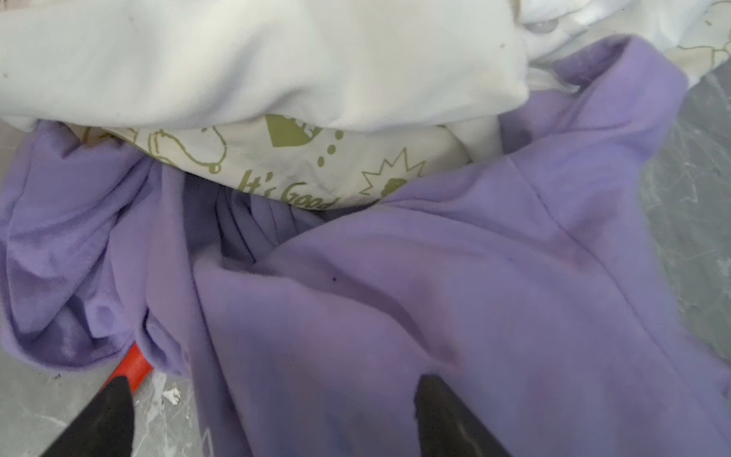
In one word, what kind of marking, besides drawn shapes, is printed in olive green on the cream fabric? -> Lettering
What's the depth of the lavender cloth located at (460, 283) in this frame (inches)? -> Approx. 5.6 in.
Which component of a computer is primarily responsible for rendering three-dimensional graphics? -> The graphics processing unit (GPU)
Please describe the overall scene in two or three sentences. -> Crumpled fabrics lie on a worn grey surface, with a large purple cloth in front and a cream cloth with olive-green printing behind it. Part of a red object shows from beneath the purple cloth at the lower left. Two dark gripper fingers are visible along the bottom edge.
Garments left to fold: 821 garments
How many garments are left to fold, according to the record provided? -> 821 garments
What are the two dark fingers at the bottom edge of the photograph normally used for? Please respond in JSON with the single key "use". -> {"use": "gripping and holding objects"}
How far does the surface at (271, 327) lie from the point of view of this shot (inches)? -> Approx. 5.0 in.
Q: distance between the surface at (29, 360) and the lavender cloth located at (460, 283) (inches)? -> Approx. 6.3 in.
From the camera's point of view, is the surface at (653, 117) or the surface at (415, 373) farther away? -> The surface at (653, 117).
